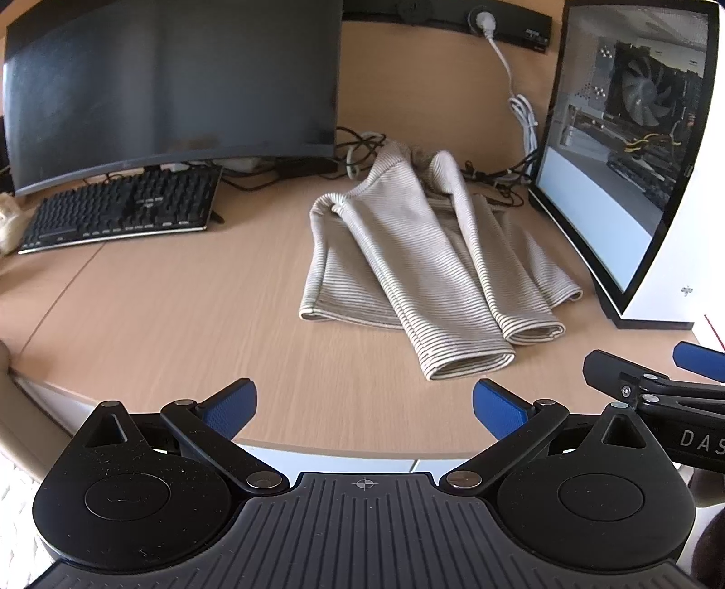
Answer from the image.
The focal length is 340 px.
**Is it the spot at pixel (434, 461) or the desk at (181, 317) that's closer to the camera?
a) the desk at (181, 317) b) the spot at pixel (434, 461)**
b

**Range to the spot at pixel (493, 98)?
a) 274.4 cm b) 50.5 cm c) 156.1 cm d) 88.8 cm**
b

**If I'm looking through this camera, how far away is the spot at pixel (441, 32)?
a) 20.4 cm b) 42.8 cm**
b

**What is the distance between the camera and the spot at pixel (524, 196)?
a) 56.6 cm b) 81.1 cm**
a

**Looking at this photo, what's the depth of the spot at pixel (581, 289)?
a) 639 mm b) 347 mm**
b

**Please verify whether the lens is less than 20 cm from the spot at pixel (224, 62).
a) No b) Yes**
a

